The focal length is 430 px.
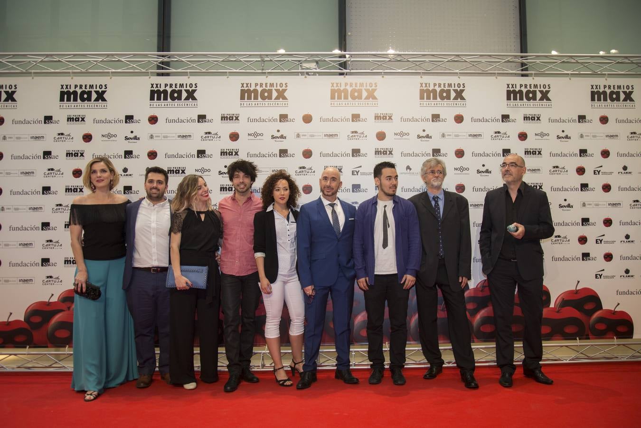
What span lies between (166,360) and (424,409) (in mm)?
2290

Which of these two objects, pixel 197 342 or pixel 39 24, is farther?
pixel 39 24

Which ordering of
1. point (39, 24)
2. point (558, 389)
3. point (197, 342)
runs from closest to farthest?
1. point (558, 389)
2. point (197, 342)
3. point (39, 24)

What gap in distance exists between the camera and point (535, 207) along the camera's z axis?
3.91m

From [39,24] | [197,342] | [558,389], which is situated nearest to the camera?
[558,389]

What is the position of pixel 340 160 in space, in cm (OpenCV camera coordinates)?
(22, -58, 465)

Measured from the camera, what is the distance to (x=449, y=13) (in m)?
6.20

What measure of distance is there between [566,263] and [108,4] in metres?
6.87

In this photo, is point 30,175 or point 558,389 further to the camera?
point 30,175

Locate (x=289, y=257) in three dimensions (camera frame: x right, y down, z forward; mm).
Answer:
(-269, 377, 3756)

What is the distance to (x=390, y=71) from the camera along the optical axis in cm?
465

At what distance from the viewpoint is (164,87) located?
473 centimetres

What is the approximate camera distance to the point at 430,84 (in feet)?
15.5

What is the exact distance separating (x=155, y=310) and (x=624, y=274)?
4830 mm

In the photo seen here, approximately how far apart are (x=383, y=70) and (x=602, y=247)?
10.1 feet

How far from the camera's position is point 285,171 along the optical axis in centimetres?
431

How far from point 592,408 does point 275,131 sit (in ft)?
12.3

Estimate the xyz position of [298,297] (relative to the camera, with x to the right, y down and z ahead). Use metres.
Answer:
(-0.19, 0.73, 3.76)

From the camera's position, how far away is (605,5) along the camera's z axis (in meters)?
6.35

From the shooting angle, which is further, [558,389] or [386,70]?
[386,70]

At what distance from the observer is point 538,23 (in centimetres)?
627

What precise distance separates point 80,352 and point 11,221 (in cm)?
195

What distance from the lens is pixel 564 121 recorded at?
4719 mm
